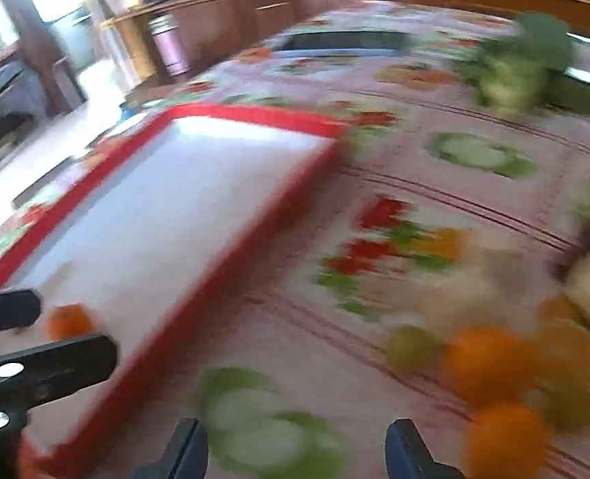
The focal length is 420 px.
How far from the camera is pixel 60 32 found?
3.54m

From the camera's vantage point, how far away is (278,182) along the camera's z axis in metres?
0.31

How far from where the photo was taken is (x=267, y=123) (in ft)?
1.14

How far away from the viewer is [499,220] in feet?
0.78

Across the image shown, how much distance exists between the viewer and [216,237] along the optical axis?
0.910ft

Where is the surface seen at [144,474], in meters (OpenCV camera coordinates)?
(-0.035, 0.053, 0.080)

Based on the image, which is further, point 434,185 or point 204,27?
point 204,27

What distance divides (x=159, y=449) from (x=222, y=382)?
0.155 feet

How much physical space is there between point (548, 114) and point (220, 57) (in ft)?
4.85

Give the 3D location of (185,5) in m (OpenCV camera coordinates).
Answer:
(-0.418, -0.955, 1.439)

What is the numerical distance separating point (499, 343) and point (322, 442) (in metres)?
0.09

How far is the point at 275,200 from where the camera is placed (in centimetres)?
24.3

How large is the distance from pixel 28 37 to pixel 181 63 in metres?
2.49

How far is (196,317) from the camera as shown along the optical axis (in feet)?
0.70

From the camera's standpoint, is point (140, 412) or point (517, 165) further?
point (517, 165)

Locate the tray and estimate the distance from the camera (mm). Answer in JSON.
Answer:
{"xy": [295, 188], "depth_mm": 257}

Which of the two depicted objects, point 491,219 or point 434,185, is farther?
point 434,185

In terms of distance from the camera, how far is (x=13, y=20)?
2621 millimetres
